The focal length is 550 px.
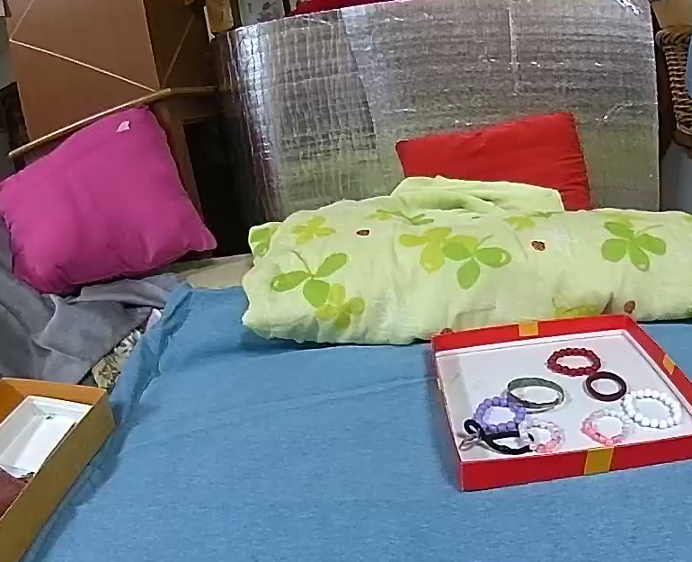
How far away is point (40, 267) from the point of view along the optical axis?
910mm

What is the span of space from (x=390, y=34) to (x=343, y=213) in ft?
1.837

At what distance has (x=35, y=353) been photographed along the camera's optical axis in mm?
809

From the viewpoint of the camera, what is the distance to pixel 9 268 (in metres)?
0.916

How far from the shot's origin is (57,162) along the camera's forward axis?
1.030 metres

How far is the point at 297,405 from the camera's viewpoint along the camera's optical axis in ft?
2.101

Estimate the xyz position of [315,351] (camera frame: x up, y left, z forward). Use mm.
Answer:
(-98, 42, 769)

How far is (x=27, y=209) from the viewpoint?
0.995 metres

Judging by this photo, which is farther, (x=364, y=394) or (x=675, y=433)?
(x=364, y=394)

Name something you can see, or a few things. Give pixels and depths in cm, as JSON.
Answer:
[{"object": "blue cloth", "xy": [328, 536], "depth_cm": 42.6}, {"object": "orange box", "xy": [39, 511], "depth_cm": 50.2}]

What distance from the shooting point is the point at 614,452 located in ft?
1.389

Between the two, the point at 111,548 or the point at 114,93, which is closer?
the point at 111,548

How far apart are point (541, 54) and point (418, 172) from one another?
1.358 feet

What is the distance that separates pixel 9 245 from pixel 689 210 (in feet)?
5.090

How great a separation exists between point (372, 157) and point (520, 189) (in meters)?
0.413

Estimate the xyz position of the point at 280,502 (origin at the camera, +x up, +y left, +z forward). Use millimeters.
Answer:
(-202, 62, 478)

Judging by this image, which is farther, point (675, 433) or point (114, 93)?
point (114, 93)

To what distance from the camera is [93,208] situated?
38.23 inches
